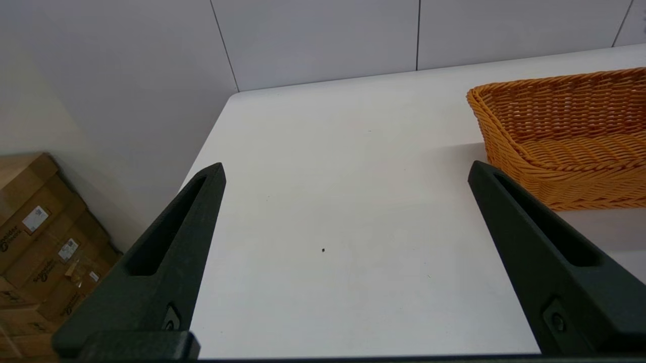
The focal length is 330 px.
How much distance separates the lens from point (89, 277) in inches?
41.66

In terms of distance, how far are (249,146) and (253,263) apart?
24.9 centimetres

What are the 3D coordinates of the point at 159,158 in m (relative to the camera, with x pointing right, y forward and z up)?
(-0.453, 0.872, 0.074)

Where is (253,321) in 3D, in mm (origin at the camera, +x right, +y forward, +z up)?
(-72, 312, -130)

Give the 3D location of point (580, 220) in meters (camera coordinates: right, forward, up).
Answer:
(0.277, 0.354, -0.038)

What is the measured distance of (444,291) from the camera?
0.312 m

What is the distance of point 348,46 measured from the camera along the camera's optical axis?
66.9cm

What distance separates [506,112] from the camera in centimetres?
44.0

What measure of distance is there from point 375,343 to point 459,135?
0.349m

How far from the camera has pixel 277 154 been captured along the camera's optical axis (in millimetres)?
526

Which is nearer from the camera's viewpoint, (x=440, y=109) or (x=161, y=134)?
(x=440, y=109)

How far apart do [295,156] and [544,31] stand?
573mm

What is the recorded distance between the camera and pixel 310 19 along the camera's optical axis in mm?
635

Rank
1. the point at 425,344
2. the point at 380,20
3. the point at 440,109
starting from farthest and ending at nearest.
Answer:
the point at 380,20
the point at 440,109
the point at 425,344

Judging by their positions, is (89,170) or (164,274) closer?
(164,274)

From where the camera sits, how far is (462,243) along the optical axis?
1.156ft

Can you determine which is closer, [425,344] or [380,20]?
[425,344]

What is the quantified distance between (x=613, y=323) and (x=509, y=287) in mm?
282

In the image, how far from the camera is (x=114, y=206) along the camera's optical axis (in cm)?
102.1

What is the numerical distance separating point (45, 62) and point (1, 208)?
1.242ft

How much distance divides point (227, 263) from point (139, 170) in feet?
2.260

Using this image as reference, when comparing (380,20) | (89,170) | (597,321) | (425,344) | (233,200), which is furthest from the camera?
(89,170)

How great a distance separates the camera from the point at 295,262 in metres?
0.358
